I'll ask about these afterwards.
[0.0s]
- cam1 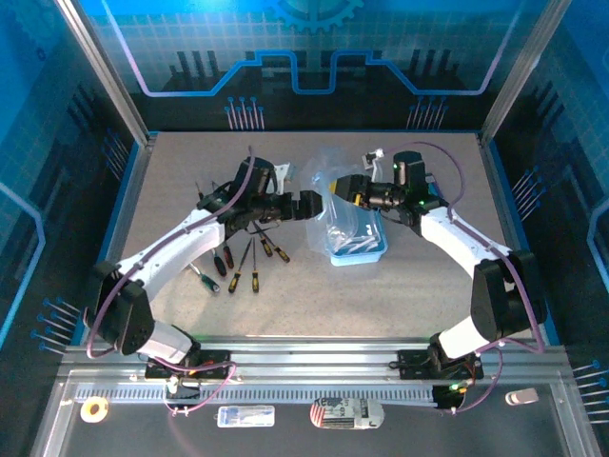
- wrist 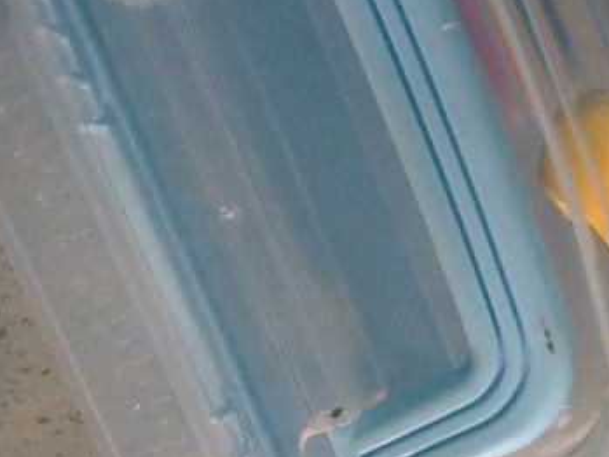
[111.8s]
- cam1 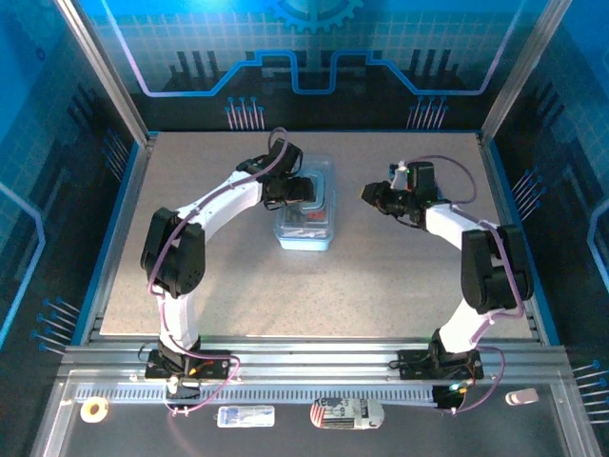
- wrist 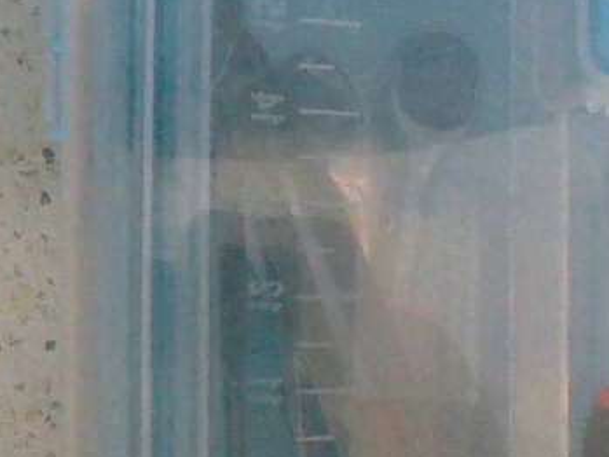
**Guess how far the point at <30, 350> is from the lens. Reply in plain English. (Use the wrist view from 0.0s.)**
Around 261 mm.

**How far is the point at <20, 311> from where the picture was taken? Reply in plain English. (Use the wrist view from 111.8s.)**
The camera is 189 mm from the point at <20, 311>.

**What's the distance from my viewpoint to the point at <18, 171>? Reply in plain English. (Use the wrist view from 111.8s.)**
I'd say 193 mm.

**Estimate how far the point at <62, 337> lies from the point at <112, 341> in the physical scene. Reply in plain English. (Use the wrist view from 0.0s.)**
Looks like 19 mm.

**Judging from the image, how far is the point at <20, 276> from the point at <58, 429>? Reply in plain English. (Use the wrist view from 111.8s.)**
Estimated: 43 mm.

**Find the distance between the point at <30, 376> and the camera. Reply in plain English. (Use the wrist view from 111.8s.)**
About 188 mm.

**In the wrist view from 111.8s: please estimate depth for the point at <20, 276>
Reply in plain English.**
The camera is 190 mm from the point at <20, 276>.

